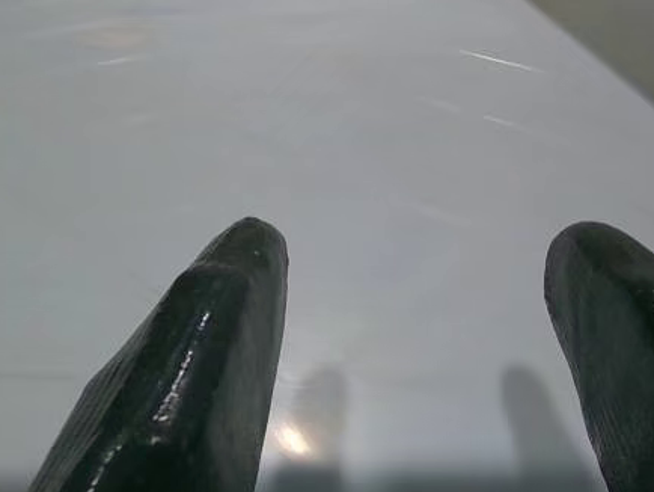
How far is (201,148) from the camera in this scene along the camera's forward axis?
0.34 metres

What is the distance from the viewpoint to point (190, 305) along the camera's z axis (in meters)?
0.07

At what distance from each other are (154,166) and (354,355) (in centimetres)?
17.2

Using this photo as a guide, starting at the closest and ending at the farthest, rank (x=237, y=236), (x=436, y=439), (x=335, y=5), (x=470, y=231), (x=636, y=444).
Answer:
(x=636, y=444) < (x=237, y=236) < (x=436, y=439) < (x=470, y=231) < (x=335, y=5)

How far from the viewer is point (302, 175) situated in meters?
0.31

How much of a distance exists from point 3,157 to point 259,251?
29.1 centimetres

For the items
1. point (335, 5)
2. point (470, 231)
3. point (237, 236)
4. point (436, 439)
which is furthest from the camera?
point (335, 5)

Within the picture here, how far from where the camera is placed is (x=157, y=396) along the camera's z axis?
63 millimetres

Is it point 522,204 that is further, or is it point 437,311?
point 522,204

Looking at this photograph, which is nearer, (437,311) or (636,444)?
(636,444)

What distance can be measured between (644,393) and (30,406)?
17.6cm

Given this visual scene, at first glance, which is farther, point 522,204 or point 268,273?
point 522,204

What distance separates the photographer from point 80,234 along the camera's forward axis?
0.27 meters

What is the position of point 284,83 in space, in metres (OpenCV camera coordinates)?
(-0.030, -0.114, 0.429)

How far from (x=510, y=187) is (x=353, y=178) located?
0.258 feet

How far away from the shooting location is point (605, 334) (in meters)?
0.08

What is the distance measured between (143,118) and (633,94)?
13.20 inches

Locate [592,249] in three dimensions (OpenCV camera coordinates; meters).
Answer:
(0.039, 0.001, 0.088)

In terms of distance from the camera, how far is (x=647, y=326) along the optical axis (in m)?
0.07

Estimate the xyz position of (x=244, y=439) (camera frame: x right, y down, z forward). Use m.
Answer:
(-0.010, 0.023, 0.075)

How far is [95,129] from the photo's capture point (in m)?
0.36

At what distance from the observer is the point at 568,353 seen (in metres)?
0.10

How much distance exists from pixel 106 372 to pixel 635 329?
6.0cm
